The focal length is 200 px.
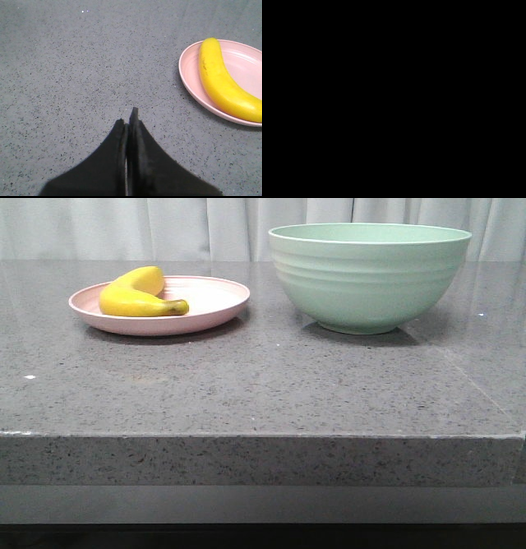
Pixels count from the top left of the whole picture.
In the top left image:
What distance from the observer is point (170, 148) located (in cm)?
27.0

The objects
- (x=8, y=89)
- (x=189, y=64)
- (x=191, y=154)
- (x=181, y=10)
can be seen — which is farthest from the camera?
(x=181, y=10)

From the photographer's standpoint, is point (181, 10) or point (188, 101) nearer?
point (188, 101)

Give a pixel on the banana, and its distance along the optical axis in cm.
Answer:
[223,81], 30.1 cm

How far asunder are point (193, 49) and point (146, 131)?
1.032 feet

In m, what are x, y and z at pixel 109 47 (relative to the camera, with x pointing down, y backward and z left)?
(-0.084, -0.405, 0.045)

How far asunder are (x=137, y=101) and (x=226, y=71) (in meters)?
0.147

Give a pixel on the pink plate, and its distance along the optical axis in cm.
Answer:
[192, 87], 33.6 cm

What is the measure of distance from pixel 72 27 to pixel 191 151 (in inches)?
13.63

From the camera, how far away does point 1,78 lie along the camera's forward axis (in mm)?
329

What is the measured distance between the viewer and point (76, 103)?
12.10 inches

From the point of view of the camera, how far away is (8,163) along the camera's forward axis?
242 millimetres

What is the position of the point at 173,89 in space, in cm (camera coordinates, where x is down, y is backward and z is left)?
(0.1, -34.1, -7.2)

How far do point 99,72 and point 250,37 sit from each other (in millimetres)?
363

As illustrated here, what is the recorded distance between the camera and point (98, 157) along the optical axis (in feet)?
0.256

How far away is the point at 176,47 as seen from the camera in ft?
1.386

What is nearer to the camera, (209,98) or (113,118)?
(113,118)

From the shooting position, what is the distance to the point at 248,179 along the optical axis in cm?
25.0

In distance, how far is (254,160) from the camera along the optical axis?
267 millimetres
